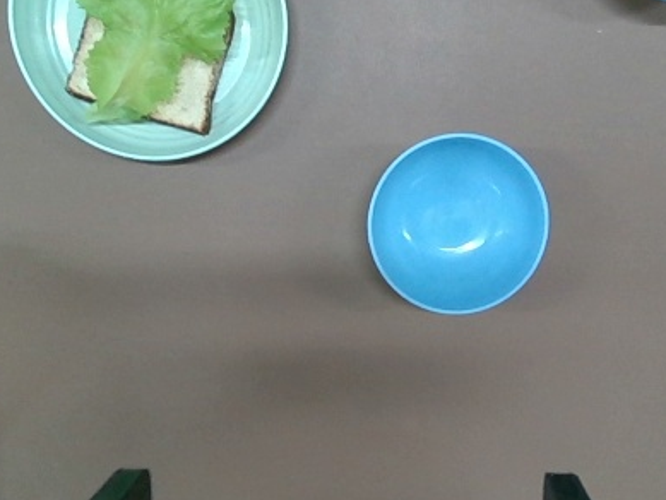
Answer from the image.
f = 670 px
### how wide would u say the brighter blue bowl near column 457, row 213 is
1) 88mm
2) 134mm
2) 134mm

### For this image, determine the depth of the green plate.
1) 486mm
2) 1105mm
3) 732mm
1) 486mm

